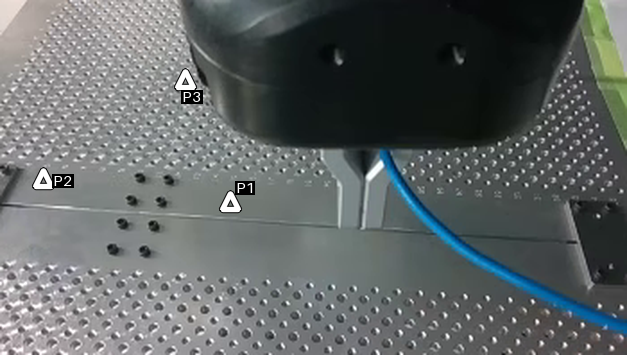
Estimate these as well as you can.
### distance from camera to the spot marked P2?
~58.1 cm

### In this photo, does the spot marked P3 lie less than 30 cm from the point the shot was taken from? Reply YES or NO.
NO

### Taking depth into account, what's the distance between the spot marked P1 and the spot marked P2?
~20.0 cm

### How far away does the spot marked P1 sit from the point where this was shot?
~56.2 cm

